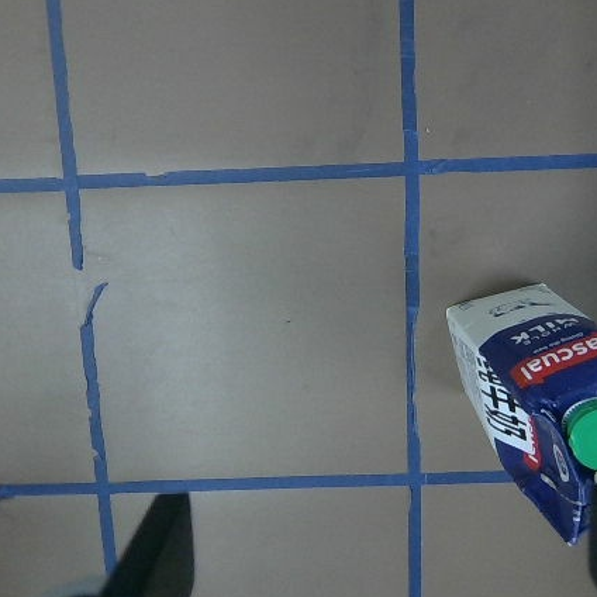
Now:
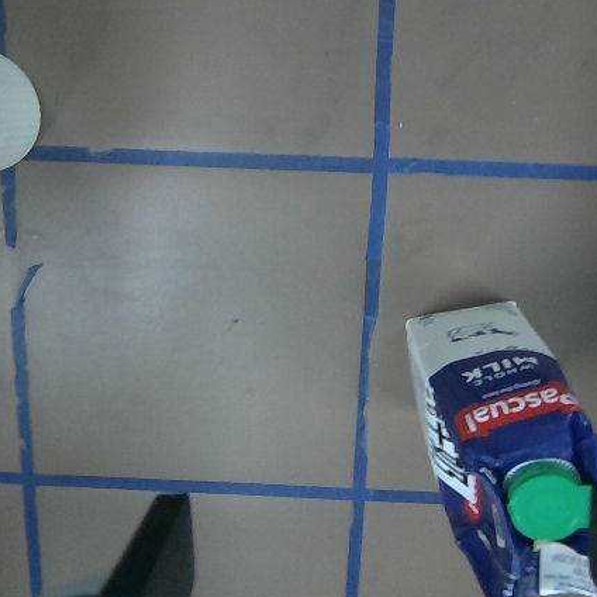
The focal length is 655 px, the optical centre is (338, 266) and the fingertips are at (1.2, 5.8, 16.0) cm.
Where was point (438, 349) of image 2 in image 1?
[483, 325]
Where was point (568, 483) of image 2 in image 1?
out of view
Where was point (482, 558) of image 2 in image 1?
[547, 498]
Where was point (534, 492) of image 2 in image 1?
[591, 426]
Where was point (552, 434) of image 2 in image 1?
out of view
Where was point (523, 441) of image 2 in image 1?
[575, 383]
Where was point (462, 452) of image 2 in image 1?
[522, 398]
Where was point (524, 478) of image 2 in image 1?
[580, 414]
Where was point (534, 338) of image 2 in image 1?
[570, 307]
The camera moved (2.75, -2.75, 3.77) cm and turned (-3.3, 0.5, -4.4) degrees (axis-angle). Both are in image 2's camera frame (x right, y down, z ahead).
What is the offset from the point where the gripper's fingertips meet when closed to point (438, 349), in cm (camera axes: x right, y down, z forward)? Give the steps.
Match in image 1: (483, 325)
Lens distortion: small
With the camera's turn undone = (483, 325) rotated by (3.3, -0.5, 4.4) degrees = (473, 298)
Parallax in y = 298 - 349 = -51 px
Pixels from centre = 298 - 266 = 32 px
Depth = (focal length * move down - pixels from centre * move ahead) / parallax = (655 * (-2.75) - 32 * 3.77) / (-51) = (-1801.25 - 120.64) / (-51) = -1921.89 / (-51) = 37.7 cm
Right of the camera = (x - centre x) * depth / focal length = (438 - 338) * 37.7 / 655 = 5.8 cm
Down from the camera = (y - centre y) * depth / focal length = (349 - 266) * 37.7 / 655 = 4.8 cm
From the fingertips = (right, down, depth) - fingertips = (5.8, 4.8, 37.7) - (1.2, 5.8, 16.0) = (4.6, -1.0, 21.7) cm
Would closing now pinch that exact spot? no
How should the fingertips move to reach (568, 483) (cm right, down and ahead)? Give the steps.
Match in image 1: out of view, so can't triangulate
Estimated depth: about 26.2 cm
Right of the camera = (x - centre x) * depth / focal length = (568 - 338) * 26.2 / 655 = 9.2 cm
Down from the camera = (y - centre y) * depth / focal length = (483 - 266) * 26.2 / 655 = 8.7 cm
From the fingertips = (right, down, depth) - fingertips = (9.2, 8.7, 26.2) - (1.2, 5.8, 16.0) = (8.0, 2.9, 10.2) cm
Would closing now pinch that exact spot? no
